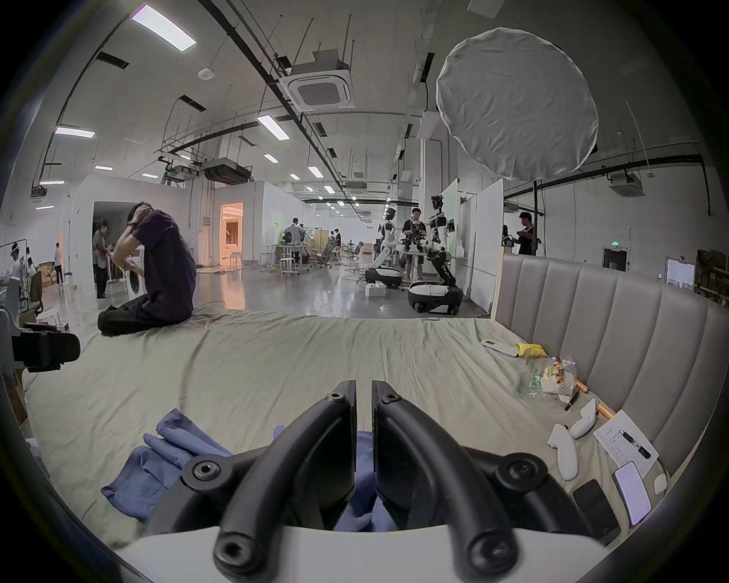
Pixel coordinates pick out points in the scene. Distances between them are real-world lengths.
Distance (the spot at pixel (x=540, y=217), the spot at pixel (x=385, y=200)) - 18.6 ft
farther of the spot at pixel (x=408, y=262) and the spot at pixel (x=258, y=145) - the spot at pixel (x=258, y=145)
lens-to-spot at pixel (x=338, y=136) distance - 19.7 ft
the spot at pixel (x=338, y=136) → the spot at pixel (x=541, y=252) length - 25.9 ft
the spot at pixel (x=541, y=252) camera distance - 18.6 ft
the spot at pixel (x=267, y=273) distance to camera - 18.0 ft
